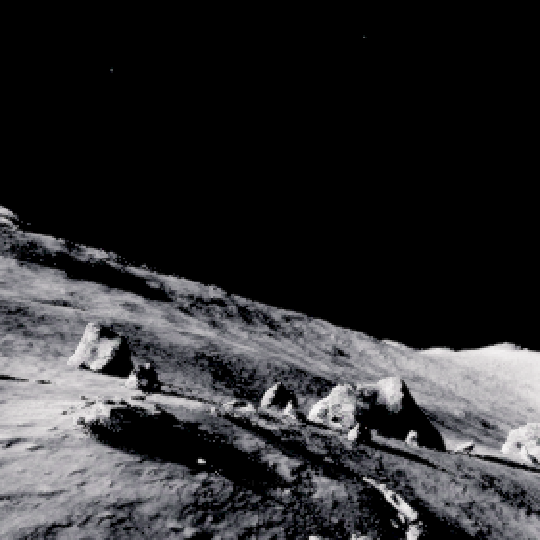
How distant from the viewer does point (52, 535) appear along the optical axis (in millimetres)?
12809

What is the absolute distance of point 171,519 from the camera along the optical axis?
15494 mm

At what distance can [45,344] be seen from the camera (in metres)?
70.1

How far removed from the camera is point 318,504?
20.2 metres

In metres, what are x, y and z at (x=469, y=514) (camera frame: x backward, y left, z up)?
(-31.36, -10.95, -13.52)

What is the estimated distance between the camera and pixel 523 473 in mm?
55880

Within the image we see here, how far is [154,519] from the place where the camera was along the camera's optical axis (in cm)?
1518

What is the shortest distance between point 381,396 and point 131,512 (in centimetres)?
4997

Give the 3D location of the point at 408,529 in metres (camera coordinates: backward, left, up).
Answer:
(-20.25, -4.90, -9.29)

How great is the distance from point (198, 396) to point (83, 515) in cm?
3983

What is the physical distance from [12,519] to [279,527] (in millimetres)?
7687

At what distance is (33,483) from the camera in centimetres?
1515

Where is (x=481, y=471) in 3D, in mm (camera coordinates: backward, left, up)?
(-46892, -17102, -16591)

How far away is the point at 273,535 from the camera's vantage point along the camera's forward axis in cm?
1668

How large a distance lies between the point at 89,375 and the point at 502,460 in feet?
151

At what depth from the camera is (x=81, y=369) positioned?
191 ft
